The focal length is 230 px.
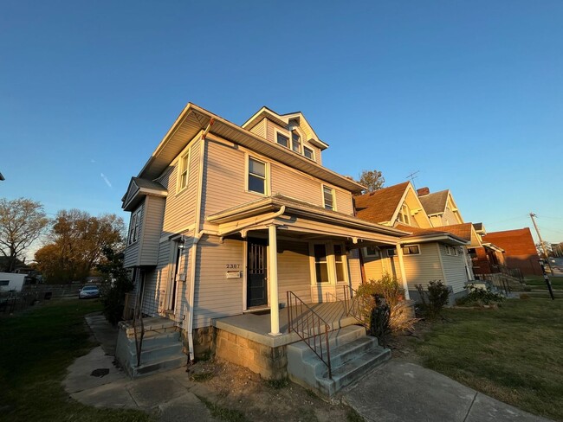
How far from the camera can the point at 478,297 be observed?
1255 cm

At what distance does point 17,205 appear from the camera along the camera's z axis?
32125 mm

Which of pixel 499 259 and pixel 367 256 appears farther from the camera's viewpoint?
pixel 499 259

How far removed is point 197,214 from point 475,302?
46.9ft

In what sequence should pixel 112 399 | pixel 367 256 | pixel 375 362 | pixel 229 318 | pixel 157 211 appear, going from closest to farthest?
pixel 112 399 → pixel 375 362 → pixel 229 318 → pixel 157 211 → pixel 367 256

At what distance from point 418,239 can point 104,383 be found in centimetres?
1314

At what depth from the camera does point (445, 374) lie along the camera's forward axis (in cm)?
462

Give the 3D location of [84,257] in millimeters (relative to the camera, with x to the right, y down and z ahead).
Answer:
(-31737, 7463, 37688)

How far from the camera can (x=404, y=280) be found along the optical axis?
33.1ft

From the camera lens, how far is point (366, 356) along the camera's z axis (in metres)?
5.13

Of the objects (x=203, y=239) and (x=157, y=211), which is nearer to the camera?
(x=203, y=239)

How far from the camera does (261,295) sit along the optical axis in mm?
7746

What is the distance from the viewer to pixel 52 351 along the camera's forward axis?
6.68 metres

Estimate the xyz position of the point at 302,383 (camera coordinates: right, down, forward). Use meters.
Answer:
(0.40, 3.23, 4.38)

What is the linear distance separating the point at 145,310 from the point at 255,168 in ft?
22.5

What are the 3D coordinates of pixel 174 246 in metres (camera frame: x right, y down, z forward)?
(-3.55, 1.17, 7.77)

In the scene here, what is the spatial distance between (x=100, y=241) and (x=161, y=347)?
1672 inches

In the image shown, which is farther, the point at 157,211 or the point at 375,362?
the point at 157,211

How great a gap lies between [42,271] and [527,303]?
56.0 meters

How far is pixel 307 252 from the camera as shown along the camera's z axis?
9.73 meters

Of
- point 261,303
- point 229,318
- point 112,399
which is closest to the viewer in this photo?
point 112,399

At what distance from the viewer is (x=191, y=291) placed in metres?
5.96

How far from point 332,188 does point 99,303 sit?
66.3 ft
